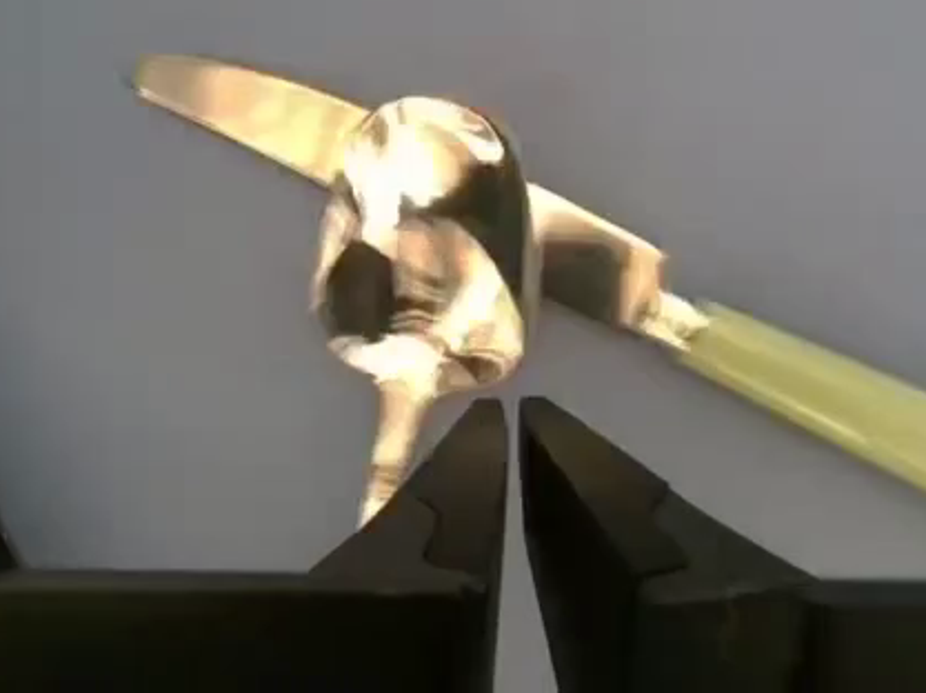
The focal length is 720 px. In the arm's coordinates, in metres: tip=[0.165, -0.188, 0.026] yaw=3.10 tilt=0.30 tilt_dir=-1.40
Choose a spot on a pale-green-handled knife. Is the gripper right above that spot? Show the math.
Pale-green-handled knife: at (789, 394)
Spot straight below the gripper: (501, 377)
Error right in the image ≈ 0.057 m
Error up in the image ≈ -0.002 m
Image right, in the arm's axes = (cos(yaw), sin(yaw)) = (cos(3.10), sin(3.10)) = (-0.999, 0.042)
Image up, in the arm's axes = (-sin(yaw), cos(yaw)) = (-0.042, -0.999)
Move = error right * image right + error up * image up = 0.057 * (-0.999, 0.042) + (-0.002) * (-0.042, -0.999) = (-0.057, 0.004) m
Target = tip + move = (0.165, -0.188) + (-0.057, 0.004) = (0.108, -0.184) m
Distance to move = sqrt((-0.057)^2 + 0.004^2) = 0.057 m
Lined up (within 0.02 m)? 0.057 >= 0.02, so no
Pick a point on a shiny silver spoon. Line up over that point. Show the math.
Shiny silver spoon: at (423, 274)
Spot straight below the gripper: (501, 377)
Error right in the image ≈ -0.013 m
Error up in the image ≈ 0.022 m
Image right, in the arm's axes = (cos(yaw), sin(yaw)) = (cos(3.10), sin(3.10)) = (-0.999, 0.042)
Image up, in the arm's axes = (-sin(yaw), cos(yaw)) = (-0.042, -0.999)
Move = error right * image right + error up * image up = -0.013 * (-0.999, 0.042) + 0.022 * (-0.042, -0.999) = (0.012, -0.023) m
Target = tip + move = (0.165, -0.188) + (0.012, -0.023) = (0.177, -0.211) m
Distance to move = sqrt(0.012^2 + (-0.023)^2) = 0.026 m
Lined up to begin with (within 0.02 m)? 0.026 >= 0.02, so no
